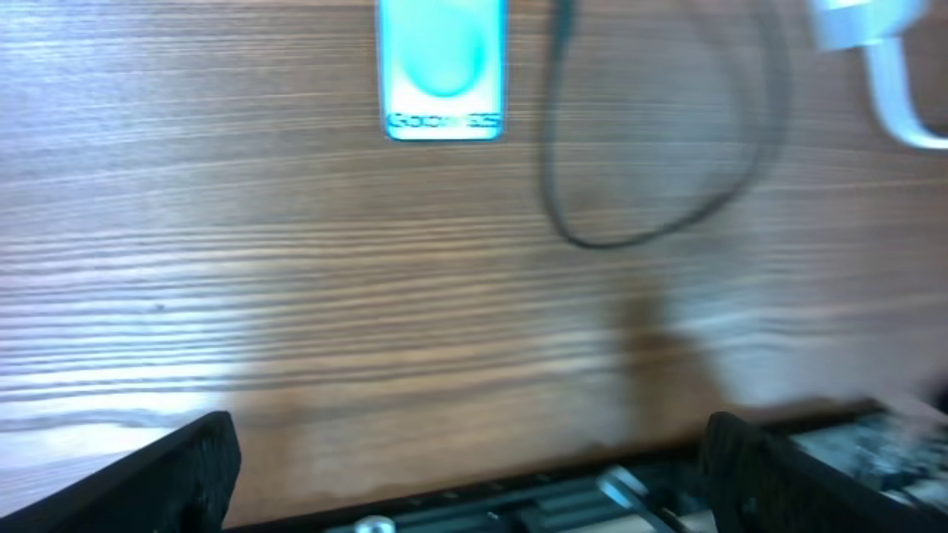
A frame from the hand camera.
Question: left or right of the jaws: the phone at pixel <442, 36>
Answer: left

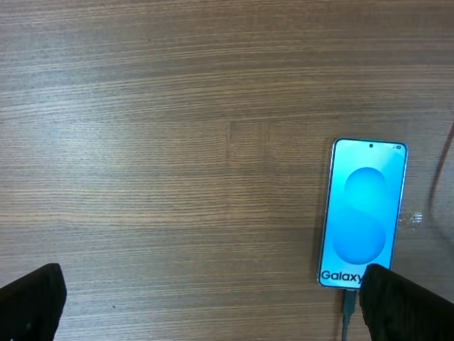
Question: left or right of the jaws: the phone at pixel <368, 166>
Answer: right

